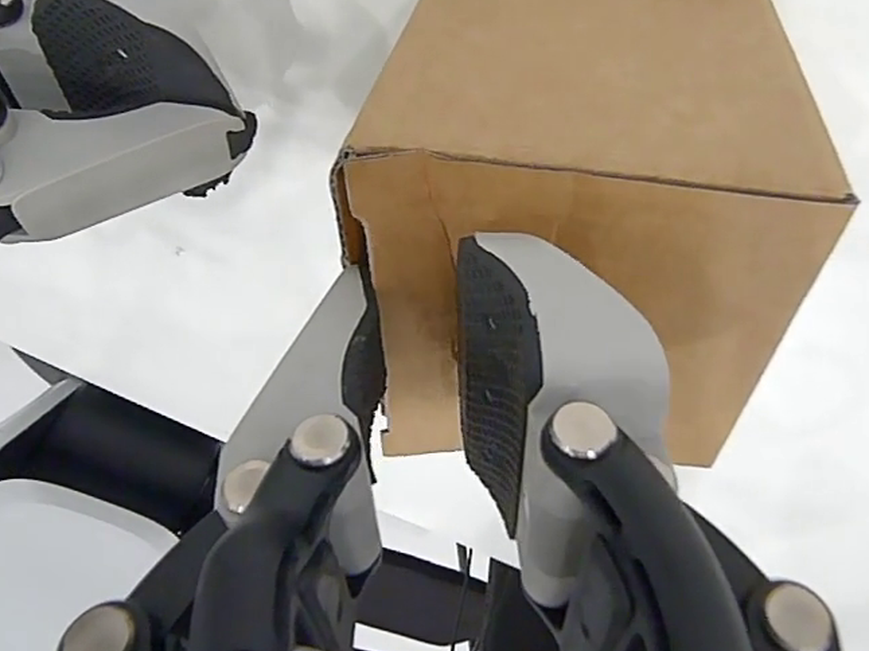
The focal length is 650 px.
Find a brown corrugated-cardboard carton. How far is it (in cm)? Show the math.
Location: (638, 123)
Edge pixels: (338, 205), (844, 223)
Span in the image = sqrt((844 - 338)**2 + (223 - 205)**2) = 506 px
True span ~ 7.7 cm
Distance = focal length * true span / span in the image = 650 * 7.7 / 506 = 9.9 cm
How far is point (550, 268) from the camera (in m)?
0.10
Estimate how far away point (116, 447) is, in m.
0.61
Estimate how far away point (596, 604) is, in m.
0.08
